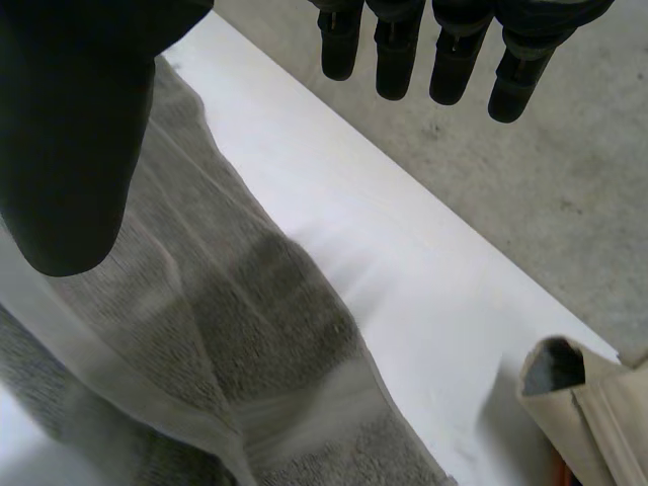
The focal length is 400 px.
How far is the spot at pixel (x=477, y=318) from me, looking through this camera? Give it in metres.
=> About 0.40 metres.
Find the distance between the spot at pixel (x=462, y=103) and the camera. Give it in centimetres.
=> About 56 centimetres.
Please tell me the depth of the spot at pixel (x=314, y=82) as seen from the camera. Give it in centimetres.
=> About 65 centimetres.
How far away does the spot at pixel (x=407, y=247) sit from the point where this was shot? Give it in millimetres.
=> About 429 millimetres.
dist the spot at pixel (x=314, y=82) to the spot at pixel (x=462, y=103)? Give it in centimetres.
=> About 24 centimetres.
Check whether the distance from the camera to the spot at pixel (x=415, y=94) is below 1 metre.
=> Yes.
